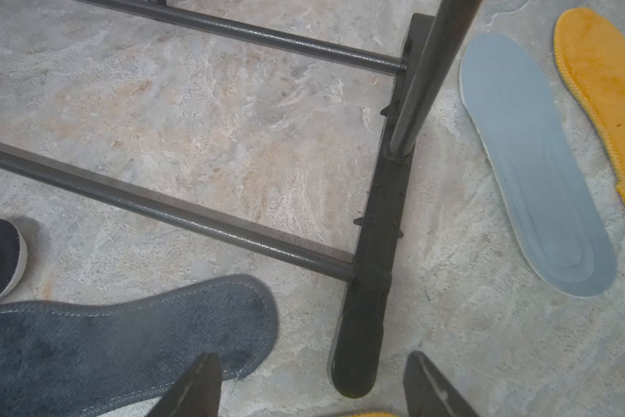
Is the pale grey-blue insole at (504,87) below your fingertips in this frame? No.
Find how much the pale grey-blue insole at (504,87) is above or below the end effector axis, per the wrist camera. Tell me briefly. I'd say 51 millimeters up.
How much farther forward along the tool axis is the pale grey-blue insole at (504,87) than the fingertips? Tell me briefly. Around 242 millimeters to go.
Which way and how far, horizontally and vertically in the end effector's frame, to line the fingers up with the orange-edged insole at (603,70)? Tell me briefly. You'd move 288 millimeters to the right and 65 millimeters up.
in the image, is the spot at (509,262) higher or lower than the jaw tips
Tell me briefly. The spot at (509,262) is higher in the image.
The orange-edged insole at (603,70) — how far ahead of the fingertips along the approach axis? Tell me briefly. 249 millimeters.
